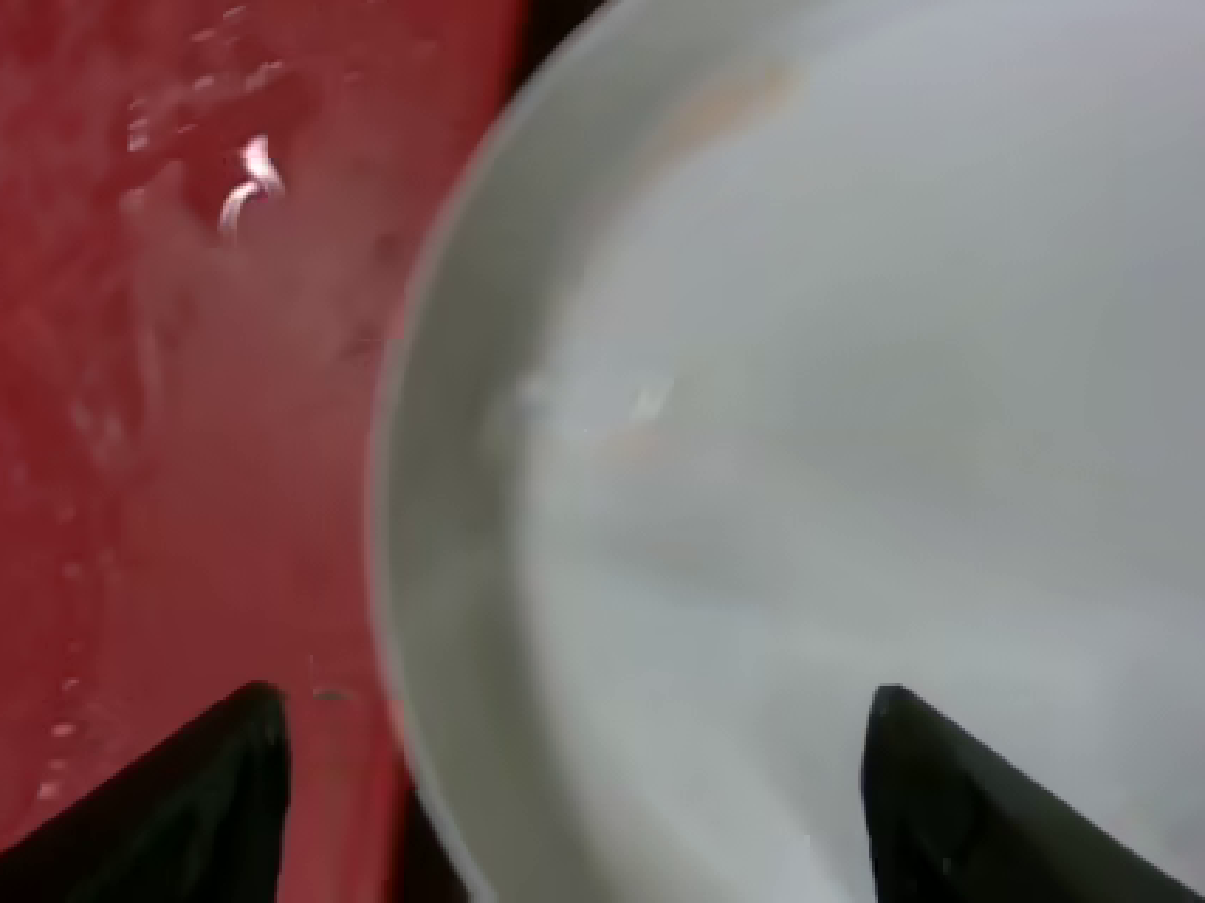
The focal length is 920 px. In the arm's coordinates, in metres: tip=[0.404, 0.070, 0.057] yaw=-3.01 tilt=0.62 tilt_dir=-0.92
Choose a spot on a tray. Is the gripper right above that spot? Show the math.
Tray: pixel (23, 311)
Where the gripper would land: (701, 635)
Offset right in the image ≈ -0.165 m
Offset up in the image ≈ 0.066 m
Image right, in the arm's axes = (cos(yaw), sin(yaw)) = (cos(-3.01), sin(-3.01)) = (-0.991, -0.131)
Image up, in the arm's axes = (-sin(yaw), cos(yaw)) = (0.131, -0.991)
Move = offset right * image right + offset up * image up = -0.165 * (-0.991, -0.131) + 0.066 * (0.131, -0.991) = (0.172, -0.044) m
New position = tip + move = (0.404, 0.070) + (0.172, -0.044) = (0.576, 0.026) m
Distance to move = sqrt(0.172^2 + (-0.044)^2) = 0.178 m
Lined up (within 0.02 m)? 0.178 >= 0.02, so no
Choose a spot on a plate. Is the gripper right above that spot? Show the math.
Plate: pixel (980, 368)
Where the gripper would land: (701, 635)
Offset right in the image ≈ 0.045 m
Offset up in the image ≈ 0.043 m
Image right, in the arm's axes = (cos(yaw), sin(yaw)) = (cos(-3.01), sin(-3.01)) = (-0.991, -0.131)
Image up, in the arm's axes = (-sin(yaw), cos(yaw)) = (0.131, -0.991)
Move = offset right * image right + offset up * image up = 0.045 * (-0.991, -0.131) + 0.043 * (0.131, -0.991) = (-0.039, -0.049) m
New position = tip + move = (0.404, 0.070) + (-0.039, -0.049) = (0.365, 0.021) m
Distance to move = sqrt((-0.039)^2 + (-0.049)^2) = 0.063 m
Lined up (within 0.02 m)? 0.063 >= 0.02, so no
